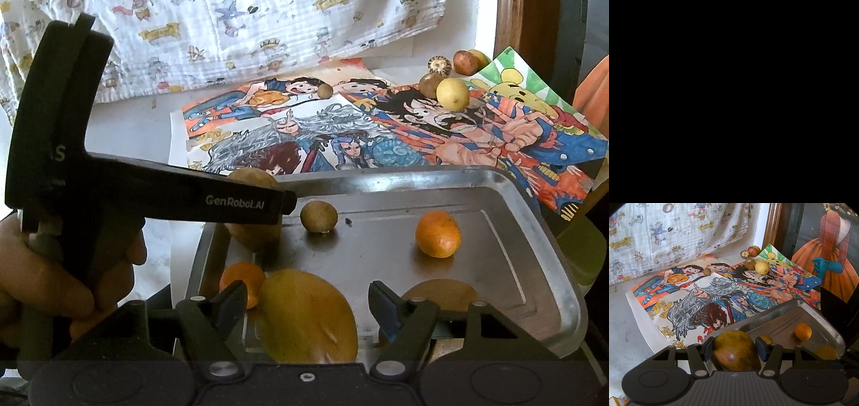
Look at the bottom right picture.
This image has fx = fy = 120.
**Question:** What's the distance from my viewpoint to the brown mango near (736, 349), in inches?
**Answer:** 4.8 in

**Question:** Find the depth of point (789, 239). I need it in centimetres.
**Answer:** 68.3 cm

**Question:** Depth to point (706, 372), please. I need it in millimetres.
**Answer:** 61 mm

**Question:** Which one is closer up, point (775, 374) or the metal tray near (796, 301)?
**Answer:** point (775, 374)

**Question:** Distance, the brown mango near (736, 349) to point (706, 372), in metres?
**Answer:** 0.064 m

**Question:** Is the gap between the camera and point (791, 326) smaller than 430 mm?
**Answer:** yes

